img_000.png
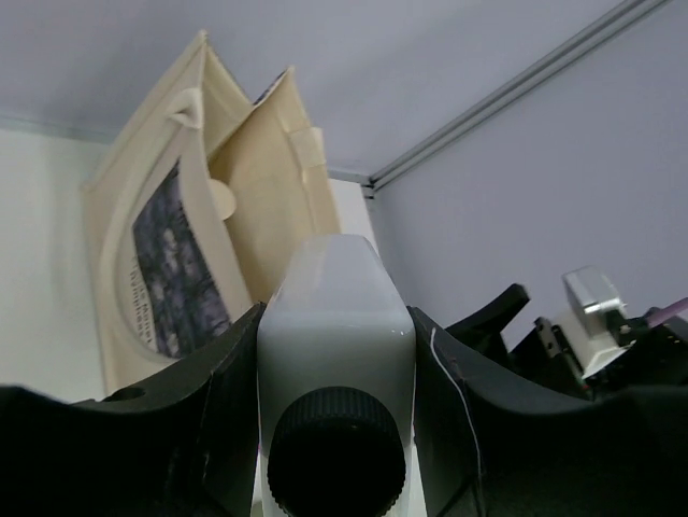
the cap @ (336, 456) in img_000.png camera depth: 96 millimetres
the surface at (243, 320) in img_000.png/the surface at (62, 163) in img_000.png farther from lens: the surface at (62, 163) in img_000.png
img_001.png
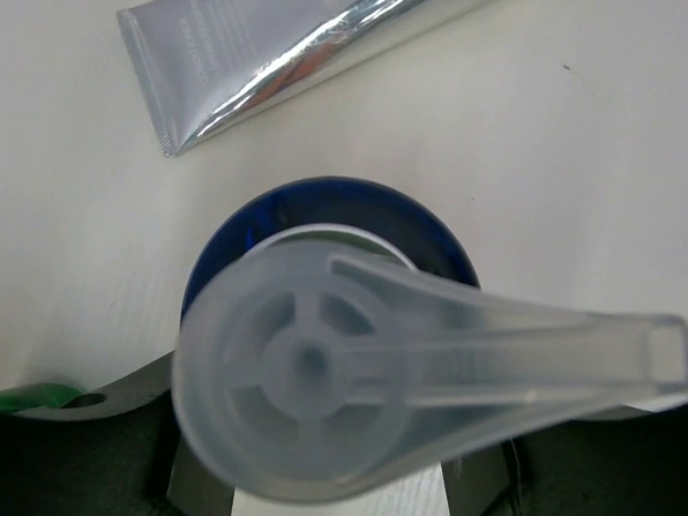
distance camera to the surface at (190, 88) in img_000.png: 346 millimetres
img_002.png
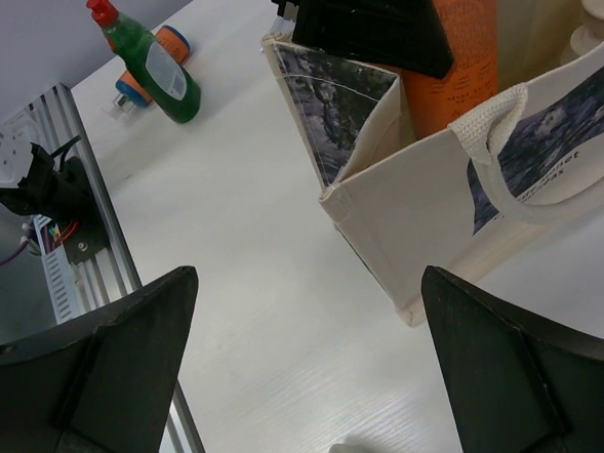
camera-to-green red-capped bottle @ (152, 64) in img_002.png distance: 562 millimetres
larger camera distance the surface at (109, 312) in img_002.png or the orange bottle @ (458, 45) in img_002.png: the orange bottle @ (458, 45) in img_002.png
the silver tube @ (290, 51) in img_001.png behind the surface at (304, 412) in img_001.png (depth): 136 millimetres
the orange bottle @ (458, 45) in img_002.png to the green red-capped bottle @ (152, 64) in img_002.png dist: 475 millimetres
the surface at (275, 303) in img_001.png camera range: 73 millimetres
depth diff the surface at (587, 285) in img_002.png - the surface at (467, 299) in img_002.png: 292 millimetres
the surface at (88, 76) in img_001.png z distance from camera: 226 millimetres
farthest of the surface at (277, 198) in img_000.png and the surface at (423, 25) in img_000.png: the surface at (423, 25) in img_000.png
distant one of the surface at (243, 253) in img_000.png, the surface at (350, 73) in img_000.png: the surface at (350, 73) in img_000.png
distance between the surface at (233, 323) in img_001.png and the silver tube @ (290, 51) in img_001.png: 166 millimetres
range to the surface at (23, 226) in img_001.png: 221 millimetres
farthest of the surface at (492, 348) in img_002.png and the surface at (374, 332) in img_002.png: the surface at (374, 332) in img_002.png
